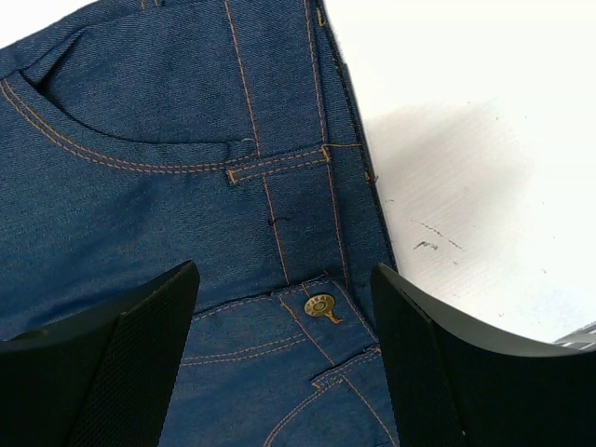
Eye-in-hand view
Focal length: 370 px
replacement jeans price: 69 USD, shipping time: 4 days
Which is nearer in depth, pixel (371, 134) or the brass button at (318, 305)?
Pixel (371, 134)
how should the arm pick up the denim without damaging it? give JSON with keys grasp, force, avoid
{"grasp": "pinch a fold of the fabric", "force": "gentle but firm", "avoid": "pulling on the button or loose threads"}
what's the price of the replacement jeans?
69 USD
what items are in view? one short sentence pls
Dark blue denim garments with orange stitching and a metal button, on a white surface, with two black gripper fingers in front.
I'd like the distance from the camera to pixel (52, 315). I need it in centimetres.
~26.2 cm
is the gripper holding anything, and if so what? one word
Nothing
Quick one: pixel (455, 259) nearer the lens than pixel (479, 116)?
No
